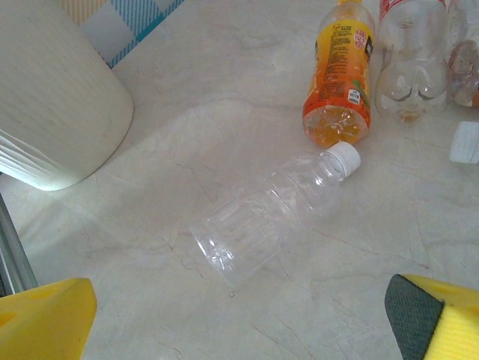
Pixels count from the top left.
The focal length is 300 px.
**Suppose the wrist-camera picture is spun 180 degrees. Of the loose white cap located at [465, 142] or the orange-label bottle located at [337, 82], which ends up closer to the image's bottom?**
The orange-label bottle

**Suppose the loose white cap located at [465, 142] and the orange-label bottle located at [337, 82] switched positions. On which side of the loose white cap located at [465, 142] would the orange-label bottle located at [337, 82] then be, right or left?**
Right

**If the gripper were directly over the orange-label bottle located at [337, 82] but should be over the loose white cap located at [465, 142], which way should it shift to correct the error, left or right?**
Right

